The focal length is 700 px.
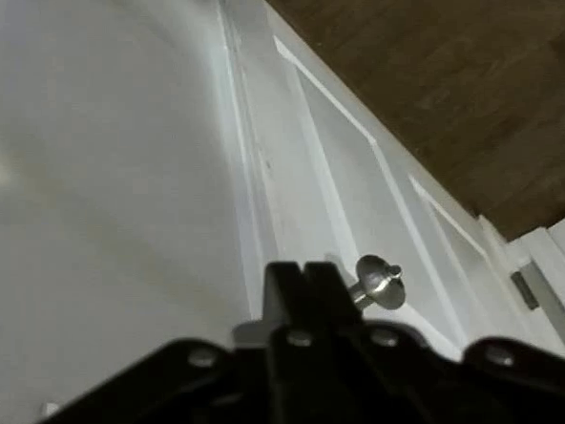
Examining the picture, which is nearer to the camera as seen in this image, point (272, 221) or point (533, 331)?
point (272, 221)

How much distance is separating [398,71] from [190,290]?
1.30m

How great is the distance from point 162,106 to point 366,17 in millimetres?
1051

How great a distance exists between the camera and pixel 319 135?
3.467 feet

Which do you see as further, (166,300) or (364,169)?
(364,169)

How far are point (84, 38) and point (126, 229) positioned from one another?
8.54 inches

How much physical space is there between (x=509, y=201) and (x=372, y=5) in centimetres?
67.7

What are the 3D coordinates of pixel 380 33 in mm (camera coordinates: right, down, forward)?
(203, -381, 1574)

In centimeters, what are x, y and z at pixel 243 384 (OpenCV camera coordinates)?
(-0.7, 3.0, 12.3)

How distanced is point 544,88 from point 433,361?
67.64 inches

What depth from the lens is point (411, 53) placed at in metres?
1.61

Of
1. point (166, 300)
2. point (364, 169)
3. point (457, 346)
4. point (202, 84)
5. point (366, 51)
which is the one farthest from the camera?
point (366, 51)

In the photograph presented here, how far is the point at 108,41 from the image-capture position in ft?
1.92

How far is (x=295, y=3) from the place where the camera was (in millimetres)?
1500

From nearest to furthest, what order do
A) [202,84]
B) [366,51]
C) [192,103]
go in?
[192,103] → [202,84] → [366,51]

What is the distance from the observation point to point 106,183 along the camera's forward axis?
425mm

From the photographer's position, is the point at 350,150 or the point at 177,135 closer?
the point at 177,135

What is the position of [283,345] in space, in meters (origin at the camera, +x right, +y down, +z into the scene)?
(0.000, 0.024, 0.127)

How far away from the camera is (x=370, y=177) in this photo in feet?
3.77

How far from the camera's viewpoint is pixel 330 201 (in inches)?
34.15

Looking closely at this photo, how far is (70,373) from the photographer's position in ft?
0.95

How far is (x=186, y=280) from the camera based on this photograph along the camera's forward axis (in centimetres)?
42.5

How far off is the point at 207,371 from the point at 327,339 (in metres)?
0.03
